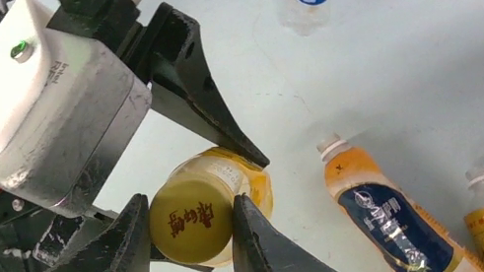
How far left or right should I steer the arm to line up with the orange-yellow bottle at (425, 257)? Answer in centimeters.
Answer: right: 20.4
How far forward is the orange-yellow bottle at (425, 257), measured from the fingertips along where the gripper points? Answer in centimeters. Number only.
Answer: 8.3
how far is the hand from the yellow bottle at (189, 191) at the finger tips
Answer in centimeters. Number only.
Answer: 1.7
